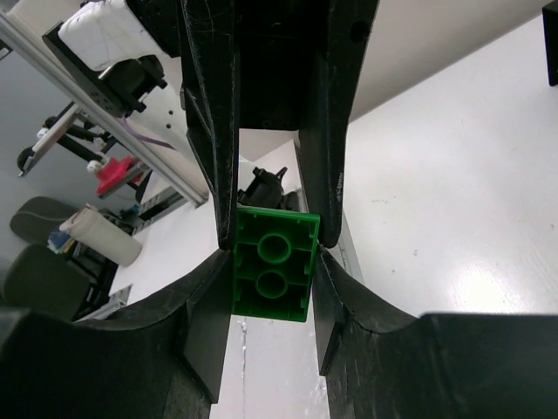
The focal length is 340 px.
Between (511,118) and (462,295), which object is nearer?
(462,295)

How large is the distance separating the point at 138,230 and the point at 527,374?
1.132 m

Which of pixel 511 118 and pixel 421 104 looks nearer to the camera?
pixel 511 118

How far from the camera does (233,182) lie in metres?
0.127

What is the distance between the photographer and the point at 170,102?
475 millimetres

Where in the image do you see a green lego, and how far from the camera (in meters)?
(273, 262), 0.128 meters

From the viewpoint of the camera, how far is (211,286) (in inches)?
3.82

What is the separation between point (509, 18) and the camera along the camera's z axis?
69.5 centimetres

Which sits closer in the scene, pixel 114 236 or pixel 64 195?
pixel 114 236

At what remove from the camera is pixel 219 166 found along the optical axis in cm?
12.6

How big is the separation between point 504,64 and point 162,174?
2.533 feet

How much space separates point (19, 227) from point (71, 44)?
2.596 m

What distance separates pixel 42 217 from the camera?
247.7 centimetres

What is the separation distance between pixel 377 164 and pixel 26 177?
2.706 metres

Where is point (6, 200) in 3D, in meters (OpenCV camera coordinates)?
(-1.956, -0.047, 2.361)

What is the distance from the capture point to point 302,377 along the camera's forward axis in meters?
0.453

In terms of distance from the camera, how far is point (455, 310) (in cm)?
40.3

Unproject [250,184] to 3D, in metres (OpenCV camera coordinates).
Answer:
(-0.057, -0.036, 0.545)
